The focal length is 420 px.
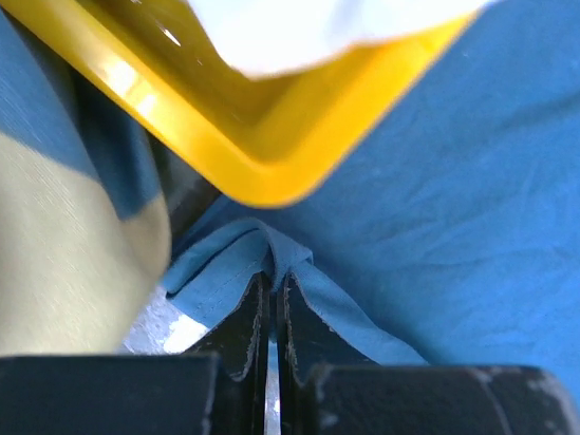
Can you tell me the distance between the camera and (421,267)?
25.1 centimetres

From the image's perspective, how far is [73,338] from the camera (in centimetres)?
10.3

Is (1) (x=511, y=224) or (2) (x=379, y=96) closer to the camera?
(2) (x=379, y=96)

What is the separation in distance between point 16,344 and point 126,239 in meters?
0.035

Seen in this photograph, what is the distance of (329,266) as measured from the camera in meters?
0.243

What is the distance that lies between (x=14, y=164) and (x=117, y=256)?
3.2cm

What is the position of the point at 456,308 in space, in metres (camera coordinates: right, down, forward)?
(0.105, 0.058, 0.261)

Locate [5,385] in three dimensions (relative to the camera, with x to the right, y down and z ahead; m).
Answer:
(-0.023, 0.013, 0.032)

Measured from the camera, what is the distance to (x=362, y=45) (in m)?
0.118

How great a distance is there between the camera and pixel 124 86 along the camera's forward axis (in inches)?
3.89

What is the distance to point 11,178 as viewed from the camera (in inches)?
3.20

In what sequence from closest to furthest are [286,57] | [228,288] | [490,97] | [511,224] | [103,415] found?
[103,415]
[286,57]
[228,288]
[490,97]
[511,224]

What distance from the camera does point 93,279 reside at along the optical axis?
0.329 ft

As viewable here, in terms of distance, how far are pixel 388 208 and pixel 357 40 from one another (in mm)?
141

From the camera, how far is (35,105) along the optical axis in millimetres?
79

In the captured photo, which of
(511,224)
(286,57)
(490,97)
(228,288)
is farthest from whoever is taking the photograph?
(511,224)

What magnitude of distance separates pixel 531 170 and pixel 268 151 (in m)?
0.187

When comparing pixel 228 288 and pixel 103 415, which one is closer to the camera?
pixel 103 415

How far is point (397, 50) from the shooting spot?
11.0 centimetres

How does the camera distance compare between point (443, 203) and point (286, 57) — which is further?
point (443, 203)

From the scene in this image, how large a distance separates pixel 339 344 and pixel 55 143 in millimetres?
71

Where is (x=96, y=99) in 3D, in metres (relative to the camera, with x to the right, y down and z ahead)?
(-0.054, -0.033, 0.114)
